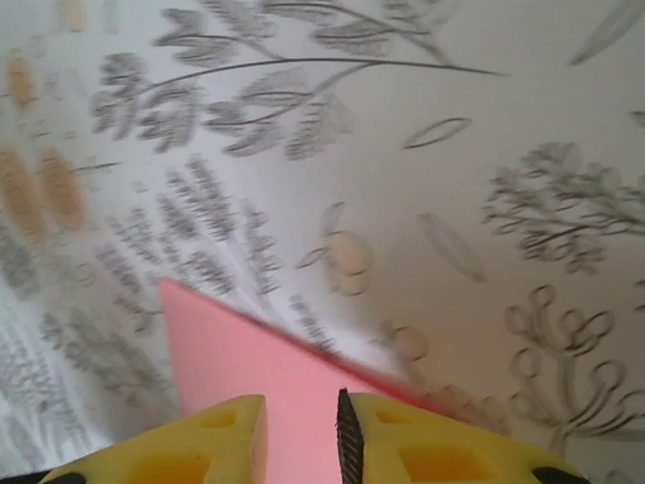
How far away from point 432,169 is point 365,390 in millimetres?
52

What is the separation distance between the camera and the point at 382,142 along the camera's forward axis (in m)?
0.083

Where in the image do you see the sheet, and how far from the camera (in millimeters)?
[233, 347], 132 millimeters

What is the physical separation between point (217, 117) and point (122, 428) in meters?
0.160

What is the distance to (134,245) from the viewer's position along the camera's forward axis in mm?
146

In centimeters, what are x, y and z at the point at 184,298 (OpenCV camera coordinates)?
(-3.9, 1.6, 13.9)

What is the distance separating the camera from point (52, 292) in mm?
204

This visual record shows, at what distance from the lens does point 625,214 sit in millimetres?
65

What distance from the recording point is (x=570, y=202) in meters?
0.068

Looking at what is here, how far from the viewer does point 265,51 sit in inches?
3.58

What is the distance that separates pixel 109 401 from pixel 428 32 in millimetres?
196

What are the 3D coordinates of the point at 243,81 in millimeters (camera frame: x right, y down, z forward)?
(-16, -32, 97)

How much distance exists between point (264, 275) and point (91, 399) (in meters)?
0.154

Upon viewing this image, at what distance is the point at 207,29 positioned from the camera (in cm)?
9.8

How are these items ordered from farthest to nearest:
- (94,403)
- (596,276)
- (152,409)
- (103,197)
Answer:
1. (94,403)
2. (152,409)
3. (103,197)
4. (596,276)

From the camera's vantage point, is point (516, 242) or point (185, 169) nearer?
point (516, 242)

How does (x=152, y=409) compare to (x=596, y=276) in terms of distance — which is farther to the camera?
(x=152, y=409)

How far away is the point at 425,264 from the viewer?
0.086 meters
